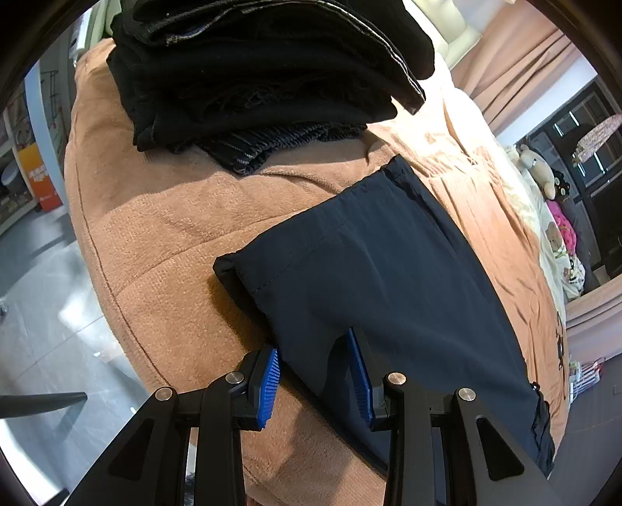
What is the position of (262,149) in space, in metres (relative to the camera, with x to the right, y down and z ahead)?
(-0.032, -0.080, 0.143)

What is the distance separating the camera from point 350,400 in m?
0.113

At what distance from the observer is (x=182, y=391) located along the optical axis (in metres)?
0.086

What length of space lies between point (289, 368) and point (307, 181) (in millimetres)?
131

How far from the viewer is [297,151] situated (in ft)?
0.603

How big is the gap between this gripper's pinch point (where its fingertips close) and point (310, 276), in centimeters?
3.2

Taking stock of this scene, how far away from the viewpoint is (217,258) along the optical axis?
11.5 centimetres

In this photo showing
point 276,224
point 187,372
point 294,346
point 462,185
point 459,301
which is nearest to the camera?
point 187,372

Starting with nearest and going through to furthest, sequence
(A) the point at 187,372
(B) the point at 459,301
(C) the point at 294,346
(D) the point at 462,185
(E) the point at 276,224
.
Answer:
(A) the point at 187,372
(C) the point at 294,346
(E) the point at 276,224
(B) the point at 459,301
(D) the point at 462,185

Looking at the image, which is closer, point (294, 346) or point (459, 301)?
point (294, 346)

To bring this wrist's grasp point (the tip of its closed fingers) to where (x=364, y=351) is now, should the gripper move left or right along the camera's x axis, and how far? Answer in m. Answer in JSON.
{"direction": "right", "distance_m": 0.022}

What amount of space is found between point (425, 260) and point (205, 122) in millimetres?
195

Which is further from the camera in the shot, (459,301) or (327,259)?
(459,301)

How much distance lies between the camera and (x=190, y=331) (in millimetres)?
98

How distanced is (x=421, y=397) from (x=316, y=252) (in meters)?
0.098

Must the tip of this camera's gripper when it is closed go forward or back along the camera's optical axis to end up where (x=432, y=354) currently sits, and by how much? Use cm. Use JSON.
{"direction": "forward", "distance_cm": 2.6}

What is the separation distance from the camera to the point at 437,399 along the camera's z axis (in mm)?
67

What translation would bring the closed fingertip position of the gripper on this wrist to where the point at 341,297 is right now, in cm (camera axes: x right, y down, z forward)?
(1.8, -1.9, 0.6)

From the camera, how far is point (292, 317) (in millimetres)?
119

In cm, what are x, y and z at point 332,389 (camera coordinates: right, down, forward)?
(1.1, 6.1, 11.2)

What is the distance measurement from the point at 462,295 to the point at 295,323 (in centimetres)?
17.6

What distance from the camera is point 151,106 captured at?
0.086 meters

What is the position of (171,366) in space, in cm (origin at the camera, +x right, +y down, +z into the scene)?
(-6.2, 4.3, 8.8)

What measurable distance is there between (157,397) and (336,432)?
92mm

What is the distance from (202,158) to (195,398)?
0.449 ft

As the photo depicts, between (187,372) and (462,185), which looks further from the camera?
(462,185)

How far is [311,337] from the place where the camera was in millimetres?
120
